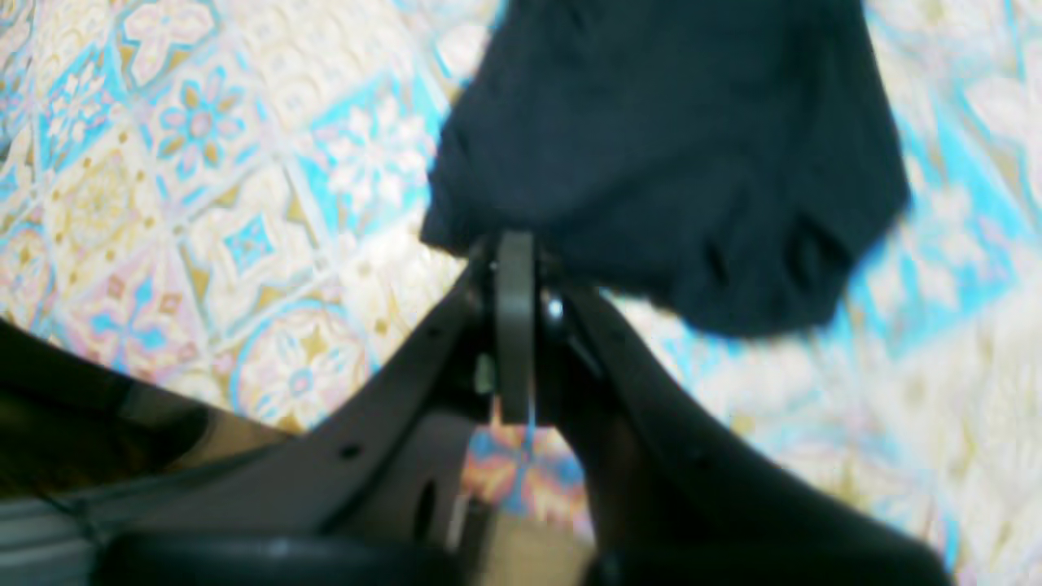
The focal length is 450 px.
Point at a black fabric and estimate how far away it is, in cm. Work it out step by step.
Pixel: (671, 135)
Edges: (432, 168), (902, 168)
Span in pixels = 902 - 432 = 470 px
Real span ≈ 20.9 cm
Depth = focal length × real span / span in pixels = 450 × 20.9 / 470 = 20.0 cm
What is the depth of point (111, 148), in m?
0.281
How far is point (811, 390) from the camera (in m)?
0.179
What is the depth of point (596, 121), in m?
0.215
